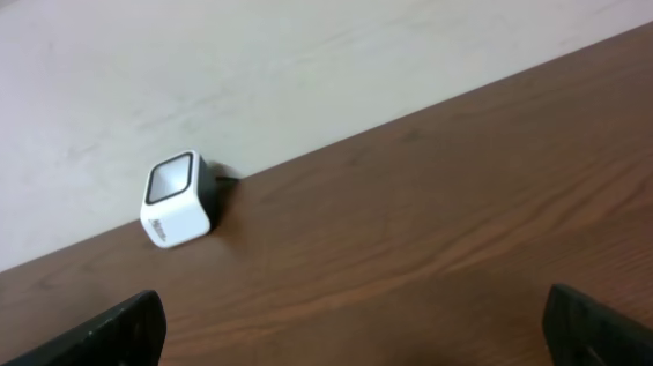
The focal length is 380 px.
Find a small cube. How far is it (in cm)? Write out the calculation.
Position in the image: (176, 199)
Edges: (141, 218), (216, 181)
Apparent size = √((216 − 141)² + (218 − 181)²) = 84 px
True size ≈ 11.9 cm
Distance from the camera = focal length × true size / apparent size = 380 × 11.9 / 84 = 53.8 cm
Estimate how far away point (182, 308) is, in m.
0.403
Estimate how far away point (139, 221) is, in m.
0.644
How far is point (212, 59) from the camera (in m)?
0.543
